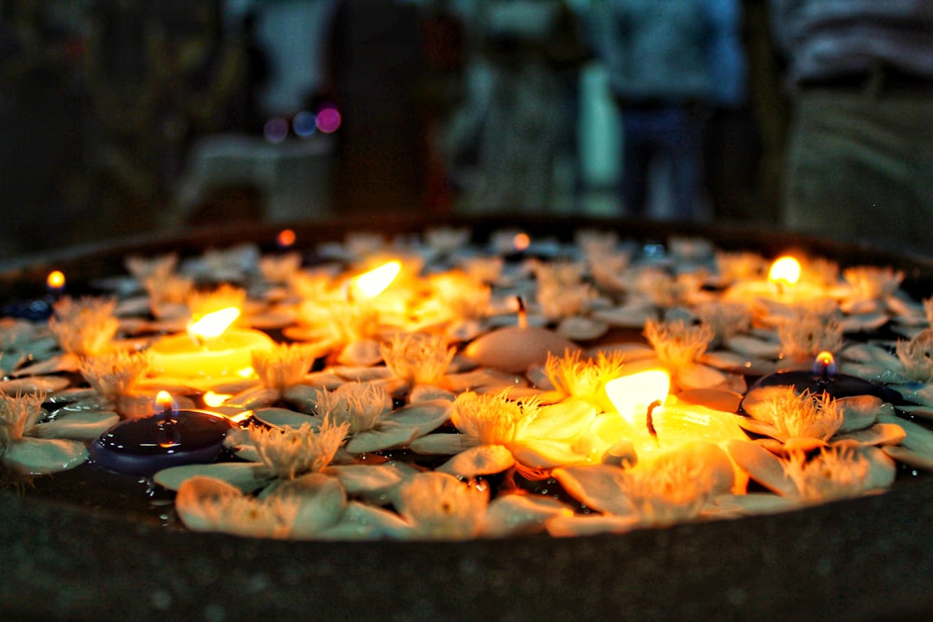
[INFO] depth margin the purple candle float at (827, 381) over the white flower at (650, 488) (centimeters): 9.7
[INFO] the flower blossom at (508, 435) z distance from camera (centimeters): 46.3
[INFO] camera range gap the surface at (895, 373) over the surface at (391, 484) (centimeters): 10.2
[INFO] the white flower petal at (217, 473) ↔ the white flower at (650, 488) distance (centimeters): 14.1
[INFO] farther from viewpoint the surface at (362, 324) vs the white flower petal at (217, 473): surface at (362, 324)
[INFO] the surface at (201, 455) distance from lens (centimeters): 45.0
